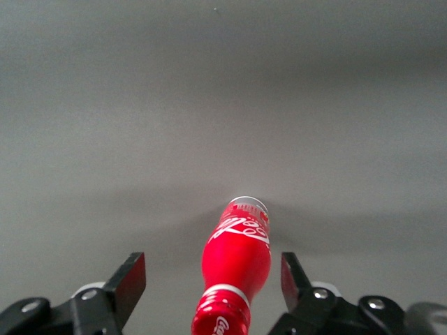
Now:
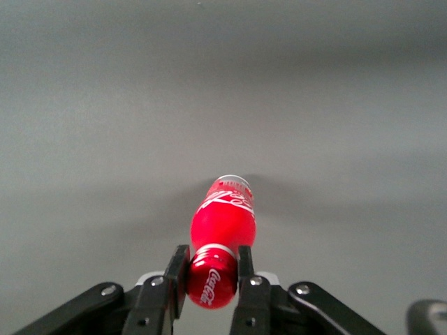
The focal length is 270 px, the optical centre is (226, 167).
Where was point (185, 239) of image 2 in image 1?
[196, 267]
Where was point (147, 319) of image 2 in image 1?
on the gripper
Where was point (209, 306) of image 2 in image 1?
out of view
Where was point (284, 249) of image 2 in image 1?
hidden
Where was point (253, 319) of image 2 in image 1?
on the gripper
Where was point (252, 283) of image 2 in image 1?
on the gripper
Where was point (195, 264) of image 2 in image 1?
moved
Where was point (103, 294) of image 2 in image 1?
on the gripper
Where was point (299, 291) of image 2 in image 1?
on the gripper
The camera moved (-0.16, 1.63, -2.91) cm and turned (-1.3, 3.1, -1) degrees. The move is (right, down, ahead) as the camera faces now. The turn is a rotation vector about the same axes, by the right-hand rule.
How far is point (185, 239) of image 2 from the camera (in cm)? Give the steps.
Match in image 1: (196, 267)
Lens distortion: small
Corrected for the turn = (196, 267) rotated by (1.3, -3.1, 1) degrees = (180, 260)
Parallax in y = 260 − 239 = 21 px
Pixels from centre = 260 − 167 = 93 px
Depth = (focal length × move down − pixels from centre × move ahead) ÷ parallax = (270 × 1.63 − 93 × (-2.91)) ÷ 21 = (440.1 − (-270.63)) ÷ 21 = 710.73 ÷ 21 = 33.8 cm
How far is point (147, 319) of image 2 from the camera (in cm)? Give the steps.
Match in image 1: it moves with the camera, so can't triangulate
Depth ≈ 8.1 cm
